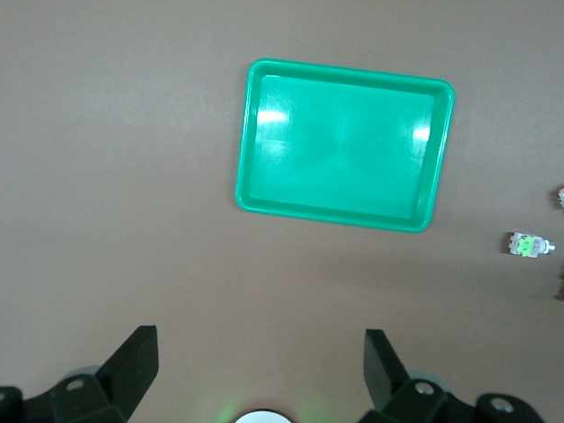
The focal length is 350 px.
Give the depth of the spot at pixel x=371, y=312 relative to the camera. Reply in plain English. Roughly 65.5 centimeters from the viewpoint.
Tell me how far into the scene the spot at pixel x=229, y=366 sits, measured from the camera. Reply in plain English. About 68.5 centimeters.
Camera-to-spot at pixel x=428, y=96 range? Reply in plain English. I'd say 58.8 centimeters.
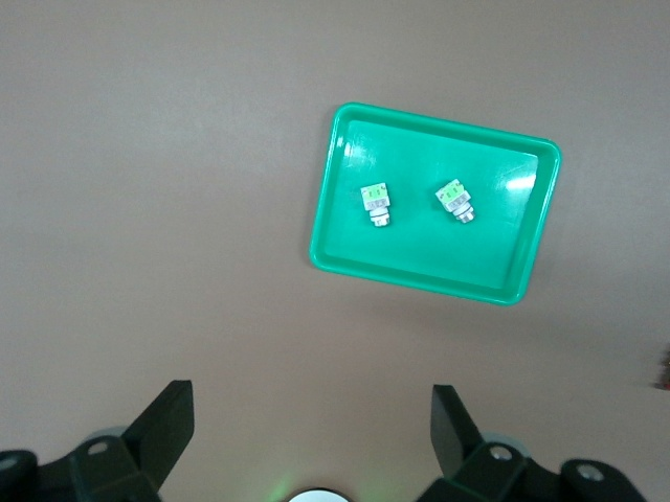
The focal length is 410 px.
Give the depth of the spot at pixel x=213, y=120 relative to the camera. Reply in plain English. Roughly 62.0 centimeters from the viewpoint.
Tell me how far into the scene the spot at pixel x=48, y=74 sits, measured from the camera. Reply in plain English. About 61.8 centimeters.
Camera-to-spot at pixel x=573, y=202 range? Reply in plain English. I'd say 61.8 centimeters.
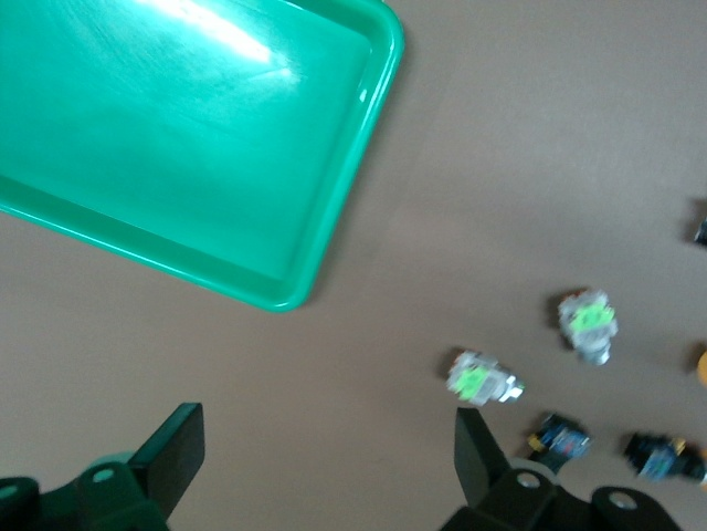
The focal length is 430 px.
Give the depth of the spot at pixel x=350, y=347 relative to the camera. Reply in plain English. Roughly 41.1 centimeters from the viewpoint.
Tell me how far into the scene the spot at pixel x=434, y=250 sits, measured from the camera. Reply in plain English. About 37.3 centimeters.
Camera-to-spot at pixel x=249, y=323 range? Reply in plain English. I'd say 40.4 centimeters.
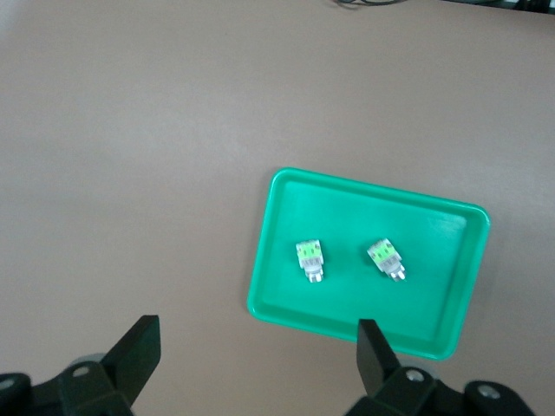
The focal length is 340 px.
Give the depth of the spot at pixel x=537, y=139 relative to the camera. Reply in plain English. Roughly 50.5 centimeters from the viewpoint.
Tell me how far into the scene the spot at pixel x=131, y=92 sits, measured from the camera. Reply in plain English. About 55.0 centimeters.
Camera-to-spot at pixel x=256, y=85 range? Reply in plain English. I'd say 53.2 centimeters.
